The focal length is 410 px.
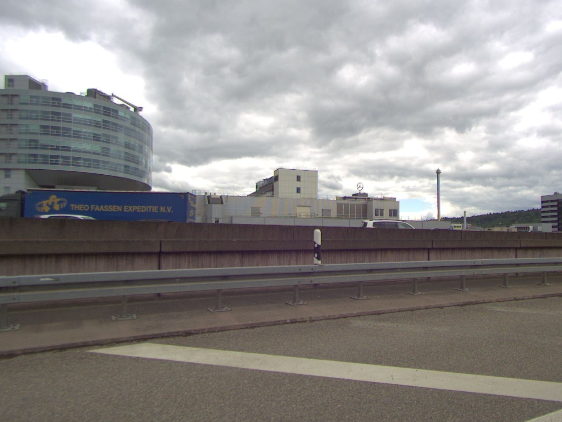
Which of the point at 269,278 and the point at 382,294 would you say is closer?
the point at 269,278

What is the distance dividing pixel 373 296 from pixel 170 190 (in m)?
29.7

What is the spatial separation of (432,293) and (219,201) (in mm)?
68652

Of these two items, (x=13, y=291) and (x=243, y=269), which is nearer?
(x=13, y=291)

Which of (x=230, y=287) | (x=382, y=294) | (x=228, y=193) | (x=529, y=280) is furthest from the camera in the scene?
(x=228, y=193)

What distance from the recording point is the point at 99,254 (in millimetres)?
6500

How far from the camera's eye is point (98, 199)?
35414 millimetres

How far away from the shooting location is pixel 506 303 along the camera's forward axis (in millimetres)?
7308

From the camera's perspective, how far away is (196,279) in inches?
230

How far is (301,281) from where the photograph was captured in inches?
256

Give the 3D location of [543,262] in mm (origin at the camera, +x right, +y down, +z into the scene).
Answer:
(6099, 1149, 9014)

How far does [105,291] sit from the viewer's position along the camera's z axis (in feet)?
17.2

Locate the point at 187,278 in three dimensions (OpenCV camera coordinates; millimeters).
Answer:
(-1306, 911, 5851)

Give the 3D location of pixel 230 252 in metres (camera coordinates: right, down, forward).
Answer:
(-0.90, 0.72, 7.40)

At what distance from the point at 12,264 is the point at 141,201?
30.2 m

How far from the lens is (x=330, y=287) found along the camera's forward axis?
817cm

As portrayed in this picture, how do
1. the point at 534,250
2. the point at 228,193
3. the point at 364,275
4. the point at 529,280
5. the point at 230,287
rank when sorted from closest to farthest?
the point at 230,287 < the point at 364,275 < the point at 529,280 < the point at 534,250 < the point at 228,193

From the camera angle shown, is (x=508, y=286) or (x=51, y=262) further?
(x=508, y=286)

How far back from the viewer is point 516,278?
32.6 feet

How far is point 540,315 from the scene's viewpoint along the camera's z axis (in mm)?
6316

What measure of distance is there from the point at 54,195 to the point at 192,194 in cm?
1152

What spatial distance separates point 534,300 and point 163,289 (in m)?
6.84

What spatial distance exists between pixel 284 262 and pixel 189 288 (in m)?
2.49
